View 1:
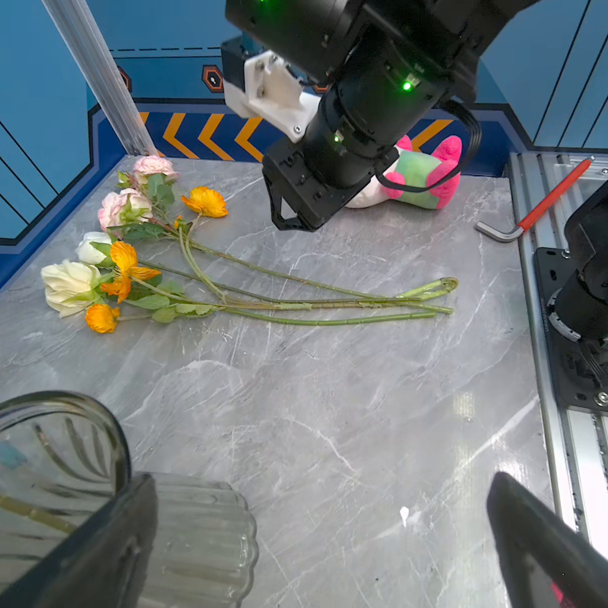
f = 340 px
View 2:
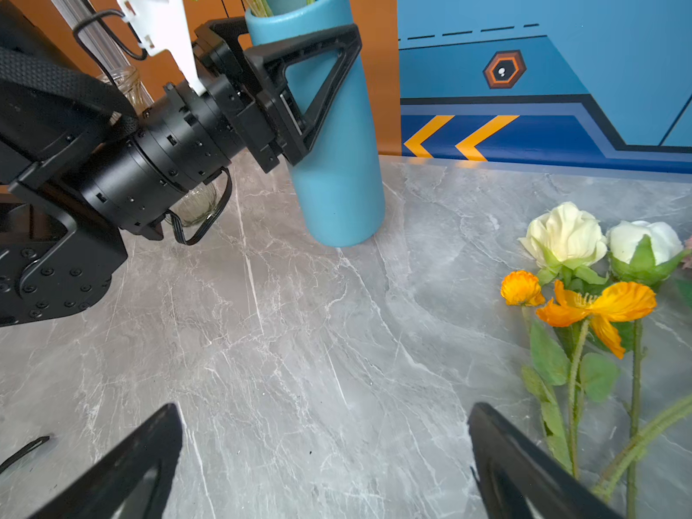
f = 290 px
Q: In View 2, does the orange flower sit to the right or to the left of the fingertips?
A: Right.
